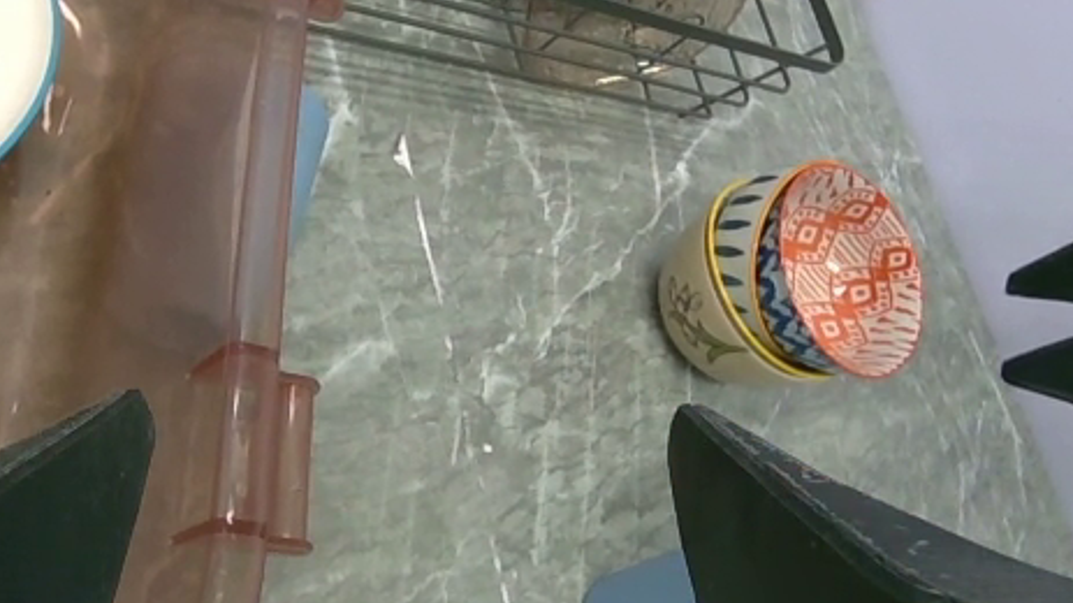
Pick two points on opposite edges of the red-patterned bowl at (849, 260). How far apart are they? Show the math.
Actual size ≈ 11.9 cm
Edge pixels: (817, 164), (887, 373)
Size in pixels = √((887 - 817)² + (373 - 164)²) = 220 px
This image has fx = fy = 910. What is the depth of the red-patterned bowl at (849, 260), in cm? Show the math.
Depth = focal length · actual size / size in pixels = 910 · 11.9 / 220 = 49.2 cm
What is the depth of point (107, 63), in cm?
41.1
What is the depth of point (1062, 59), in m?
0.797
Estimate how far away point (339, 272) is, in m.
0.439
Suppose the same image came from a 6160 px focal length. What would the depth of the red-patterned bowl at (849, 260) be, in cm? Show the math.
Depth = focal length · actual size / size in pixels = 6160 · 11.9 / 220 = 333.2 cm
